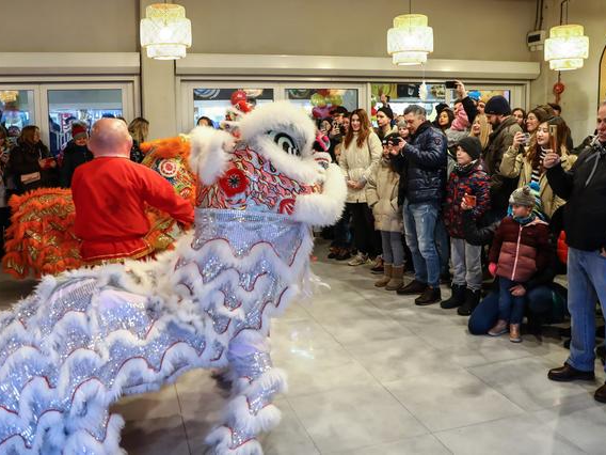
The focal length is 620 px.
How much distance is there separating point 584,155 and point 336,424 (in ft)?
6.07

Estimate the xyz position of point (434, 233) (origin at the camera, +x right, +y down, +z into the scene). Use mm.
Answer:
(1052, 47, 4968)

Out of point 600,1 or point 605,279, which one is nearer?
point 605,279

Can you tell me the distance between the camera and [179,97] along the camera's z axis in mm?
7495

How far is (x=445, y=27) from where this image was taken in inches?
329

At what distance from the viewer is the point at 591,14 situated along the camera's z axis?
7763mm

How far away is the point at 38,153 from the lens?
21.8 feet

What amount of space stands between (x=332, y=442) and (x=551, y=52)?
215 inches

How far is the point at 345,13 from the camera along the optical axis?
7.90 meters

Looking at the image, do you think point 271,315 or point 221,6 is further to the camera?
point 221,6

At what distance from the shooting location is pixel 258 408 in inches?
89.8

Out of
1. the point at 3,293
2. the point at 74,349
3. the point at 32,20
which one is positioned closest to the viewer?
the point at 74,349

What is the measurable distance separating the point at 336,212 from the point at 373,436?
3.51ft

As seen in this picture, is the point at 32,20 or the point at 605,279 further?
the point at 32,20

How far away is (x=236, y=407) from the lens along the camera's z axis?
7.50ft

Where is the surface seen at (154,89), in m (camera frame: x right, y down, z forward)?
(-1.74, -1.61, 7.19)

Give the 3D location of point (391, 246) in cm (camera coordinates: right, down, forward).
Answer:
(76, 16, 534)

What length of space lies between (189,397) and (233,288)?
3.88 feet

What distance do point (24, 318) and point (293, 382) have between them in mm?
1621

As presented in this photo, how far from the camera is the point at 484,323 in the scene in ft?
13.3

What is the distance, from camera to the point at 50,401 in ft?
6.60

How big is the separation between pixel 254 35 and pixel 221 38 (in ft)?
1.36

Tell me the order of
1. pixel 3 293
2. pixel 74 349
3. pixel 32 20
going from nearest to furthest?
1. pixel 74 349
2. pixel 3 293
3. pixel 32 20
